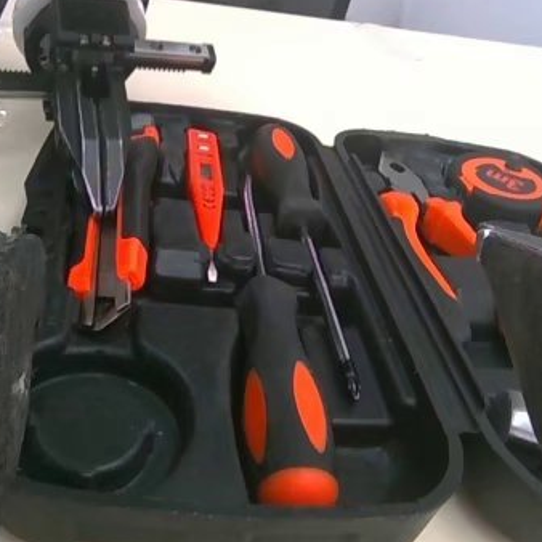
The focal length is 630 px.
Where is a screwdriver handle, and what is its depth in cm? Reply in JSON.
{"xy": [278, 159], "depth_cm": 33.0}
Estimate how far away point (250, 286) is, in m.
0.246
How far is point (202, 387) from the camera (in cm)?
20.2
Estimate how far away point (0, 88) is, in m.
0.311
